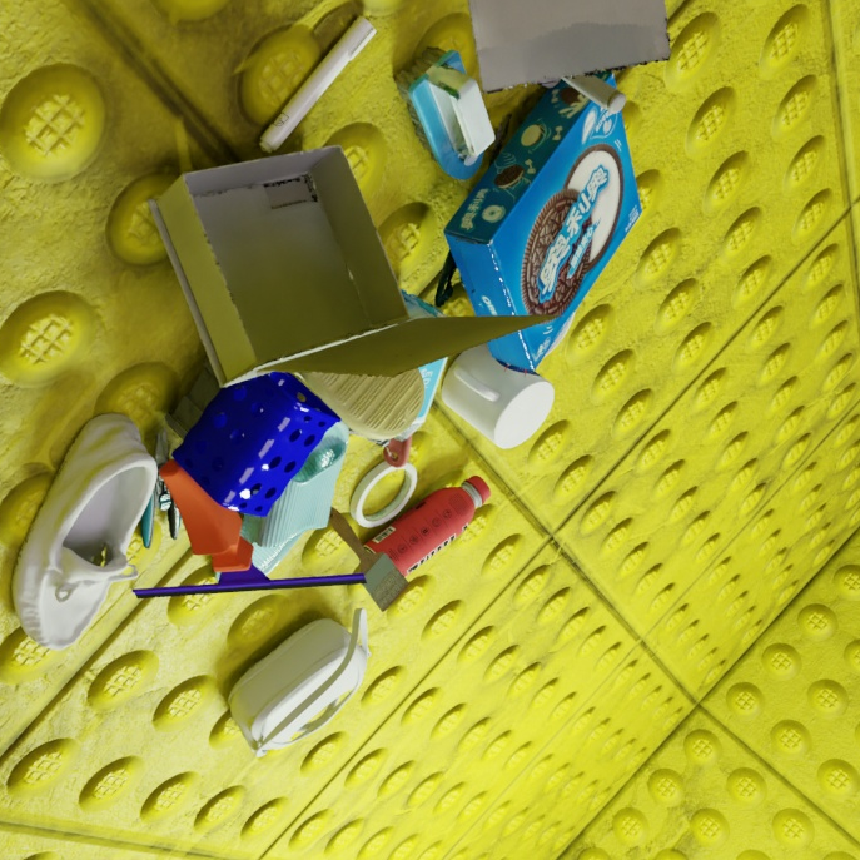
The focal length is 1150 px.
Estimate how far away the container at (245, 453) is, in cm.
100.9
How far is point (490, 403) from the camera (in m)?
1.25
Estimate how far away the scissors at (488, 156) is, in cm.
115.0
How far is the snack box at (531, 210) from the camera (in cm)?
114.6
